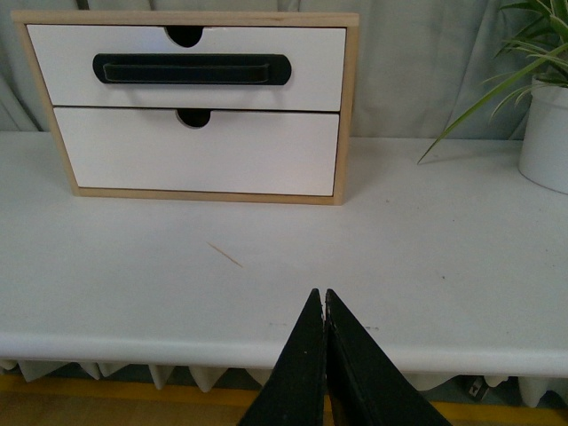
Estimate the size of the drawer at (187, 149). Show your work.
Actual size ≈ 32.3 cm
Opposite edges: (64, 145), (336, 154)
Apparent size = √((336 - 64)² + (154 - 145)²) = 272 px
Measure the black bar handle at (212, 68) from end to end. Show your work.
Actual size ≈ 20.2 cm
Opposite edges: (93, 68), (290, 69)
Apparent size = √((290 - 93)² + (69 - 68)²) = 197 px
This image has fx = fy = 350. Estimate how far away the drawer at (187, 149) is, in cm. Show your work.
Distance = focal length · actual size / apparent size = 350 · 32.3 / 272 = 41.6 cm
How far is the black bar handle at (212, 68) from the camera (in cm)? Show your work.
Distance = focal length · actual size / apparent size = 350 · 20.2 / 197 = 35.9 cm
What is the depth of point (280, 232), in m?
0.389
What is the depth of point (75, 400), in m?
0.995
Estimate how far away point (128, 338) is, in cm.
27.0
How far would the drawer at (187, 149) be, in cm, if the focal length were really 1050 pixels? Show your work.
Distance = focal length · actual size / apparent size = 1050 · 32.3 / 272 = 124.7 cm
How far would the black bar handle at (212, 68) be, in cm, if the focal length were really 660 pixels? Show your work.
Distance = focal length · actual size / apparent size = 660 · 20.2 / 197 = 67.7 cm
